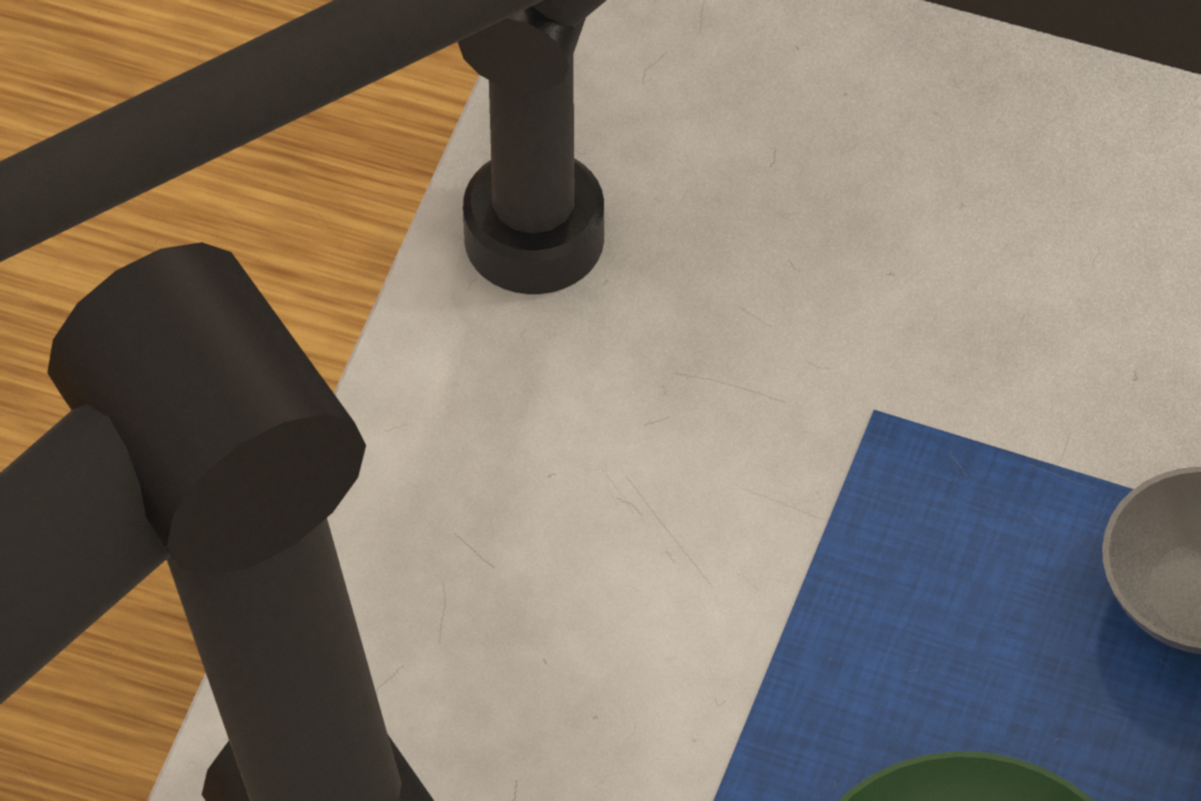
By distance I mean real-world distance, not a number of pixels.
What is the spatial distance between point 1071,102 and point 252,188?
37.18 inches

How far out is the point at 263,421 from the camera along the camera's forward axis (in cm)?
159.6

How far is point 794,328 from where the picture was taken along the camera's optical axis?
2249 millimetres

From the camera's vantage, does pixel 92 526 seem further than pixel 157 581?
No

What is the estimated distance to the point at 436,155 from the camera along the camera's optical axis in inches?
124.44

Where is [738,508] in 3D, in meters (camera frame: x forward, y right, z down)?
(2.191, 0.065, 0.051)

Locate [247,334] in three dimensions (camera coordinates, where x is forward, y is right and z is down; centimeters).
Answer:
(162.2, -12.3, -2.3)

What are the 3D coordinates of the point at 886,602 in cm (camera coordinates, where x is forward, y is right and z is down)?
(216.0, 13.3, 9.4)

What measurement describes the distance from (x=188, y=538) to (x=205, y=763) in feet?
1.678

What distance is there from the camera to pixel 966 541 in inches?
85.80

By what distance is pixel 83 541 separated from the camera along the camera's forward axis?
1617 mm

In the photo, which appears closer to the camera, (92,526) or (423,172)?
(92,526)

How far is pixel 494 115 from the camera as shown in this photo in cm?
217.9

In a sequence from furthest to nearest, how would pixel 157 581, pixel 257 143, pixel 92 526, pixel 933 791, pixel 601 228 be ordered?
pixel 257 143 > pixel 157 581 > pixel 601 228 > pixel 933 791 > pixel 92 526

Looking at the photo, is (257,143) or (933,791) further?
(257,143)

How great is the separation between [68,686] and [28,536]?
4.345ft

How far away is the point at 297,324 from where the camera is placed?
3.082 meters

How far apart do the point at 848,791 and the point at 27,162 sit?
0.455 m

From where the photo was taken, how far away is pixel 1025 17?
2530 mm

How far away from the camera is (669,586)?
2.167m

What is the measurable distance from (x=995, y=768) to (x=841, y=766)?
0.077 m

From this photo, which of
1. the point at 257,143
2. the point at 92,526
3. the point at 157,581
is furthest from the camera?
the point at 257,143

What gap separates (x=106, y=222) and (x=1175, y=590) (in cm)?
115.8
